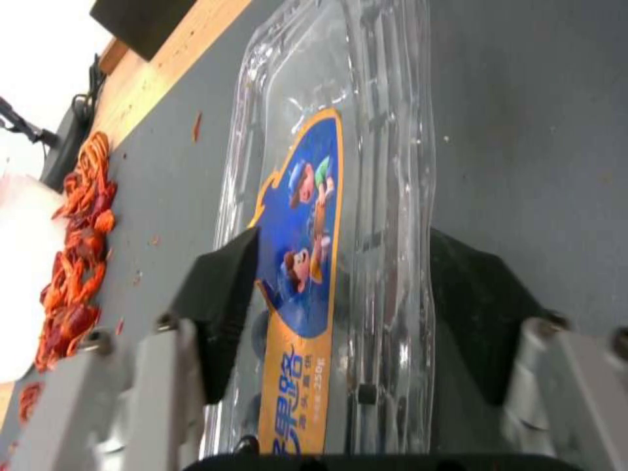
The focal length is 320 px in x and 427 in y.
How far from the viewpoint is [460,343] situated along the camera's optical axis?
98mm

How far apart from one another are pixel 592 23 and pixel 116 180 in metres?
0.450

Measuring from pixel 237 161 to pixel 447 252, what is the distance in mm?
166

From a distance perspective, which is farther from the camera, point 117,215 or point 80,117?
point 80,117

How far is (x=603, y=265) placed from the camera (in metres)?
0.091

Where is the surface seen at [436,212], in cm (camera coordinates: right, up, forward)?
(4.9, 0.8, 12.6)

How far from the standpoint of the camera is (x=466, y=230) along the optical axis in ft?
0.386

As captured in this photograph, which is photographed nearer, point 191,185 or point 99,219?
point 191,185

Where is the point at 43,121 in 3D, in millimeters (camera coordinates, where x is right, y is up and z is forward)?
(-655, 215, 761)

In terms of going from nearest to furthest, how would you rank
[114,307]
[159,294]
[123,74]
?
[159,294] → [114,307] → [123,74]

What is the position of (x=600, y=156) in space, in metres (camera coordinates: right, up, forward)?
(0.090, 0.020, 0.098)

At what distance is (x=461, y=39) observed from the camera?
0.141 metres

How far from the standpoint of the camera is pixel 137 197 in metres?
0.337

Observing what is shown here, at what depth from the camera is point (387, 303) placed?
0.394 ft

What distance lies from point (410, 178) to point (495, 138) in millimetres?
33

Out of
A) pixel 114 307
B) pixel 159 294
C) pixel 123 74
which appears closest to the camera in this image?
pixel 159 294

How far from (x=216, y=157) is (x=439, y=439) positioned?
0.693 ft

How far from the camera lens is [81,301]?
315mm

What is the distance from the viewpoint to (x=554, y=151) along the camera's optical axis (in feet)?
0.349

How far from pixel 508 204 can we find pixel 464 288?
0.122ft

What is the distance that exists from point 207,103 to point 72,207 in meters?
0.246

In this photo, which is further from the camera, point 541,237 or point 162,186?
point 162,186

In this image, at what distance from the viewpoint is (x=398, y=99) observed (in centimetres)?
14.3
